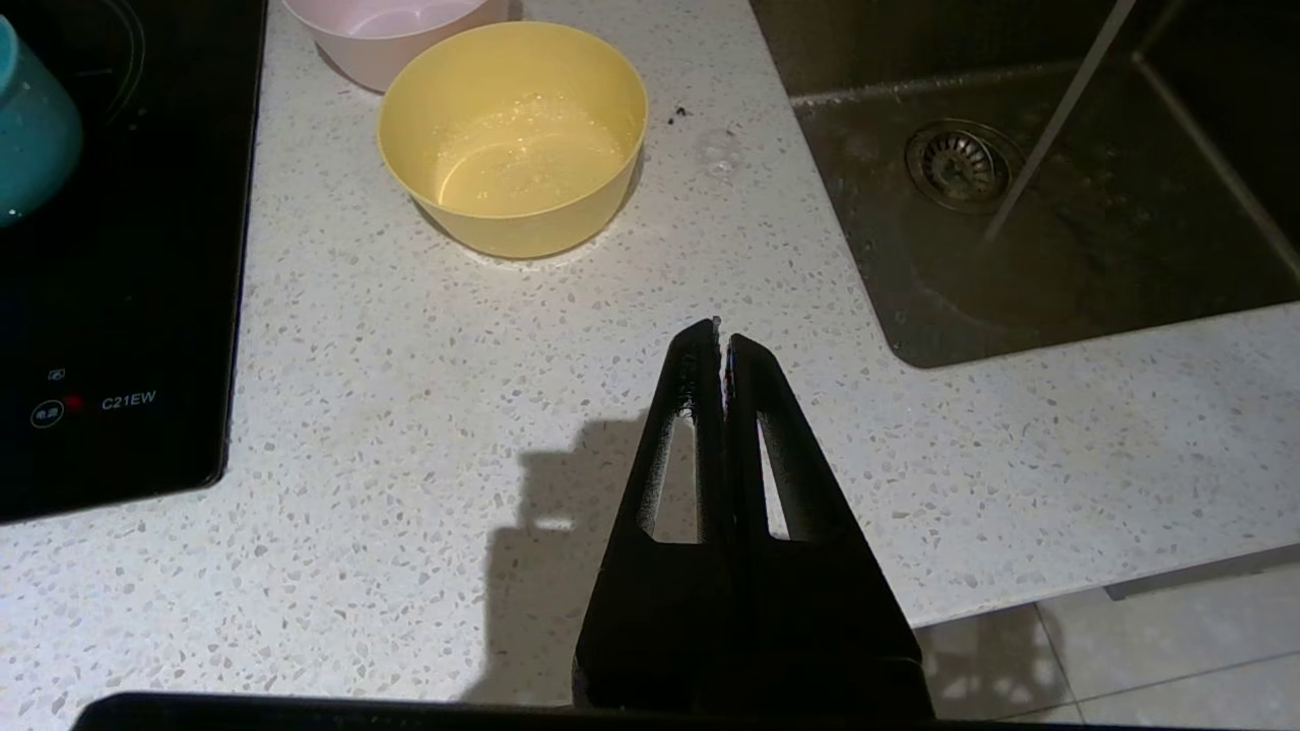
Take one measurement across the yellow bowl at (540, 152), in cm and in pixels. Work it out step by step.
Actual span ~ 12.1 cm
Edges: (445, 41), (604, 228)
Span in pixels = sqrt((604 - 445)**2 + (228 - 41)**2) = 245 px
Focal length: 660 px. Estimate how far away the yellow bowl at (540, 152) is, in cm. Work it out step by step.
Distance = focal length * actual span / span in pixels = 660 * 12.1 / 245 = 32.6 cm
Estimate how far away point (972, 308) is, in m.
0.555
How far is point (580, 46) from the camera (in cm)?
31.2
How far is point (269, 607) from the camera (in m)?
0.248
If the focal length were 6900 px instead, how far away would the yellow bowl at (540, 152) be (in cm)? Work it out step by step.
Distance = focal length * actual span / span in pixels = 6900 * 12.1 / 245 = 340.8 cm
